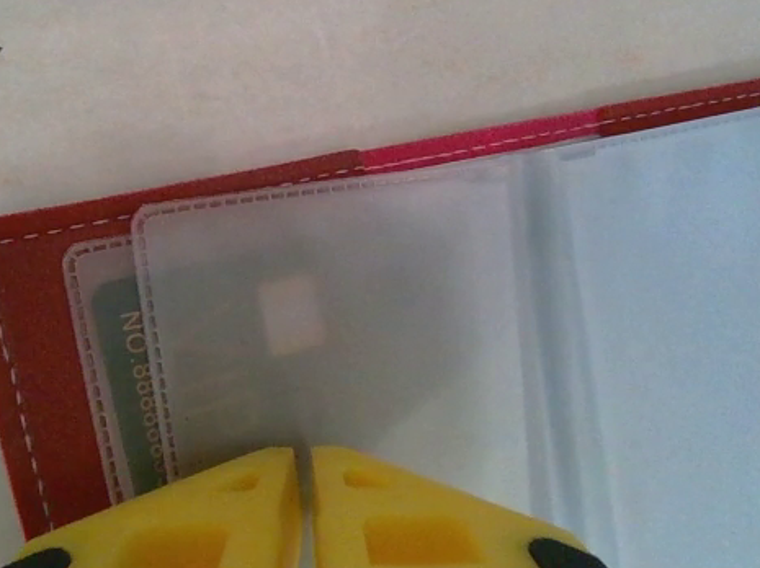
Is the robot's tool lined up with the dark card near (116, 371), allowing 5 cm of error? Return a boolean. true
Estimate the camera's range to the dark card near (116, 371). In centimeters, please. 9.2 cm
